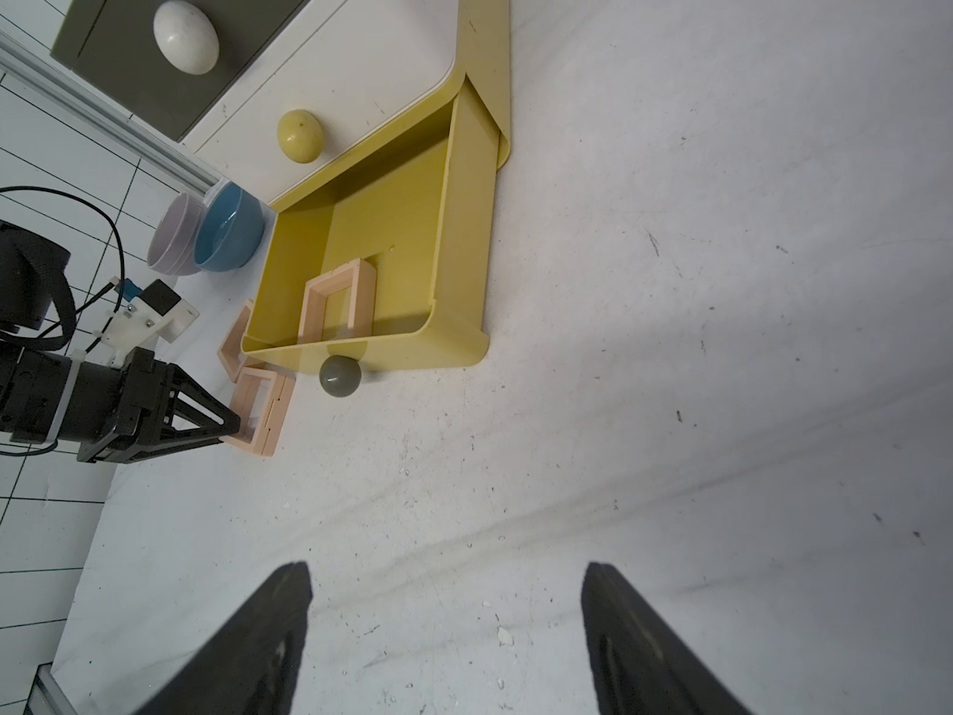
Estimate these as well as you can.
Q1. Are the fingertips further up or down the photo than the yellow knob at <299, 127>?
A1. Down

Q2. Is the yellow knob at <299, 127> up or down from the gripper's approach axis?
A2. Up

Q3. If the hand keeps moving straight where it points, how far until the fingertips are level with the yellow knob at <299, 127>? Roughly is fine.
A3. Roughly 22 cm

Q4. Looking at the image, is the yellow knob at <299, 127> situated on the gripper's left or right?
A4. Left

